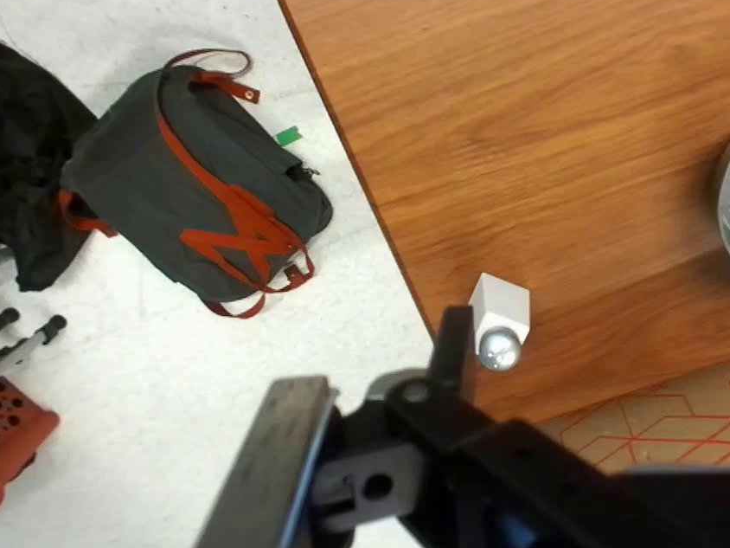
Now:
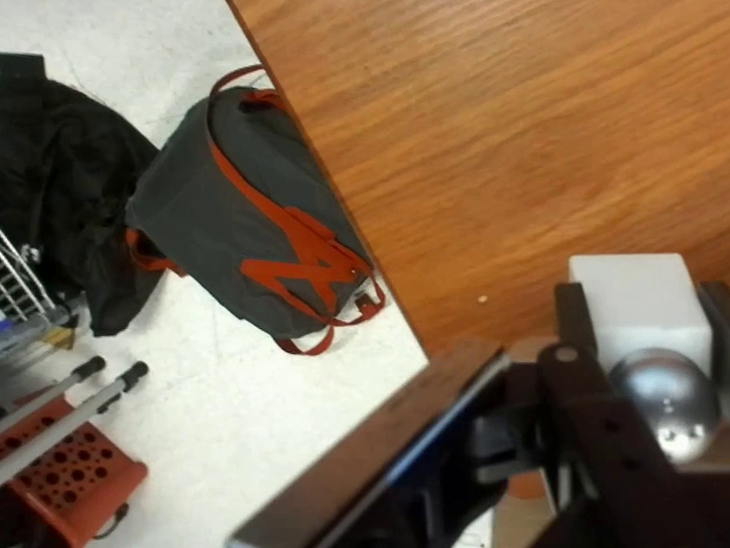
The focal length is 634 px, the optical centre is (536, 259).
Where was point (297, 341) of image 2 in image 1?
[228, 305]
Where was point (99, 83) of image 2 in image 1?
[34, 45]
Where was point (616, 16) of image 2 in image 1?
[569, 169]
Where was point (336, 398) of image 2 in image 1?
[257, 355]
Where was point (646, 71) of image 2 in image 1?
[583, 199]
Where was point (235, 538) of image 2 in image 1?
on the gripper
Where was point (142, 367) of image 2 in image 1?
[60, 321]
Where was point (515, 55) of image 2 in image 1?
[509, 184]
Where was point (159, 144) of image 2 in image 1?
[97, 109]
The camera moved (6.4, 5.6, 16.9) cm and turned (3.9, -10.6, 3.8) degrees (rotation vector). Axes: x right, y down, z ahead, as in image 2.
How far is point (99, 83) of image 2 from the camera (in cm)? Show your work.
Same point in image 1: (34, 45)
Lens distortion: small
Without the rotation = (34, 45) rotated by (-3.9, 10.6, -3.8) degrees = (199, 139)
Parallax in x = 199 - 99 = 100 px
Pixels from centre = 199 - 536 = -337 px
Depth = (focal length × move right - pixels from centre × move ahead) / parallax = (634 × 6.4 - (-337) × 16.9) / 100 = (4057.6 - (-5695.3)) / 100 = 9752.9 / 100 = 97.5 cm
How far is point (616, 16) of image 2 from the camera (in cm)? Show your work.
Same point in image 1: (569, 169)
Lens distortion: small
Without the rotation = (569, 169) rotated by (-3.9, 10.6, -3.8) degrees = (684, 205)
Parallax in y = 205 - 16 = 189 px
Pixels from centre = 205 - 259 = -54 px
Depth = (focal length × move down - pixels from centre × move ahead) / parallax = (634 × 5.6 - (-54) × 16.9) / 189 = (3550.4 - (-912.6)) / 189 = 4463 / 189 = 23.6 cm
